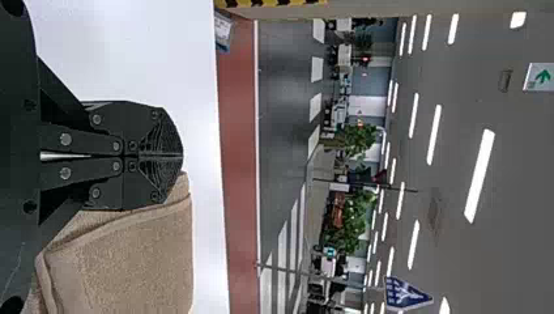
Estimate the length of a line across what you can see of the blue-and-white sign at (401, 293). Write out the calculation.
Actual size: about 43.9 cm
Endpoints: (386, 293), (426, 293)
Size in the image = 426 - 386 = 40 px
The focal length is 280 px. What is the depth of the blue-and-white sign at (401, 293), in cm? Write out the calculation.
Depth = focal length * actual size / size in the image = 280 * 43.9 / 40 = 307.3 cm
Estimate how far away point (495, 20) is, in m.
3.734
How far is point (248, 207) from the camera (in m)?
3.347
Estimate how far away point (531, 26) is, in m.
2.934
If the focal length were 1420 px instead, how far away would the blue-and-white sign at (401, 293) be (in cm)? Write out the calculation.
Depth = focal length * actual size / size in the image = 1420 * 43.9 / 40 = 1558.5 cm
